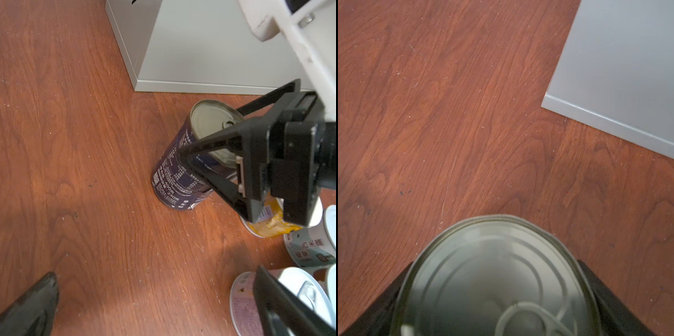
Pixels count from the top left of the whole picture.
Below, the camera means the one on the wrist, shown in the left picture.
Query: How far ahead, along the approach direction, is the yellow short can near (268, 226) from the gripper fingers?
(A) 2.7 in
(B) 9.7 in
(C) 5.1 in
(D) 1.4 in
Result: C
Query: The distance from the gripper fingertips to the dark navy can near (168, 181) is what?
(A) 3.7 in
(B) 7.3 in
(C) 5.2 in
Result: C
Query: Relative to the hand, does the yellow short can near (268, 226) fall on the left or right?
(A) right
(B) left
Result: A
